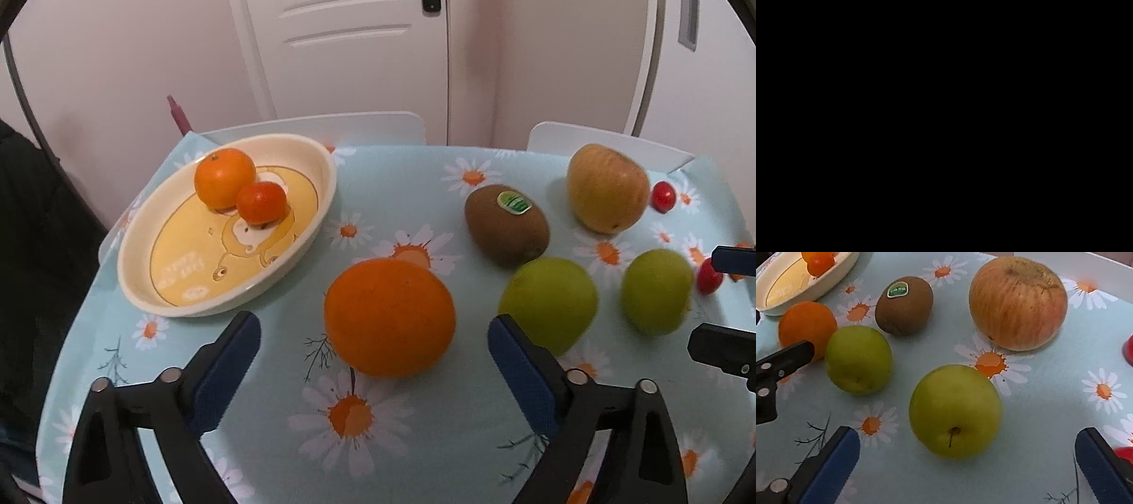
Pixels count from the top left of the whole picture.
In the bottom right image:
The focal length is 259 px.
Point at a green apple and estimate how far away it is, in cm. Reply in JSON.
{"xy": [955, 410], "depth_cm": 12.5}
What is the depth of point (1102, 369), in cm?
18.0
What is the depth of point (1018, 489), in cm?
14.0
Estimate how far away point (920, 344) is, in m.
0.22
